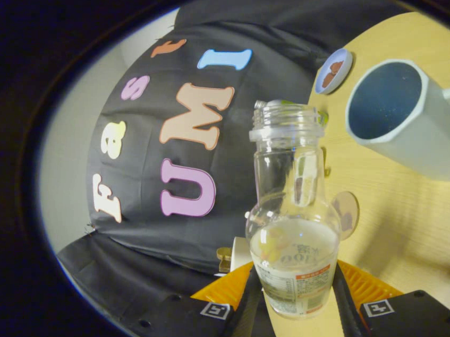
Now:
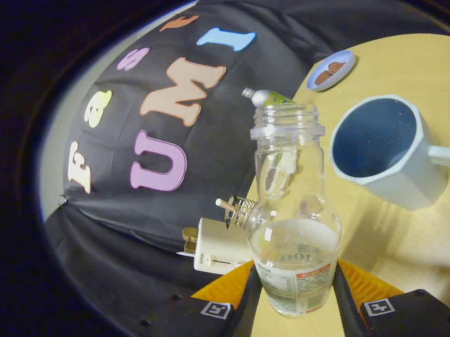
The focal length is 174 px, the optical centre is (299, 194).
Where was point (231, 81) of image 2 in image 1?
[243, 100]
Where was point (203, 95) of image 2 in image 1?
[219, 117]
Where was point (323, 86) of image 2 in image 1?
[330, 88]
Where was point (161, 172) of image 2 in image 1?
[192, 198]
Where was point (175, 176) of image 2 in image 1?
[205, 201]
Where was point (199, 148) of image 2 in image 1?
[225, 170]
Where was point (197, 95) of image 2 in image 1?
[213, 118]
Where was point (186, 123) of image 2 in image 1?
[208, 147]
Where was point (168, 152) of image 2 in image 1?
[195, 178]
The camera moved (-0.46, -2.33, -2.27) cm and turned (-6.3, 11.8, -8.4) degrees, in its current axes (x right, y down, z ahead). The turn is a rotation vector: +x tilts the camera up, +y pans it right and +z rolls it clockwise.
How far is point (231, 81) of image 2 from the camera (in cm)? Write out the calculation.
In image 1: (243, 100)
Lens distortion: too large to triangulate
Estimated depth ≈ 54.9 cm
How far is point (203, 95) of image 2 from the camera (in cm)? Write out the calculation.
In image 1: (219, 117)
Lens distortion: too large to triangulate
Estimated depth ≈ 53.0 cm
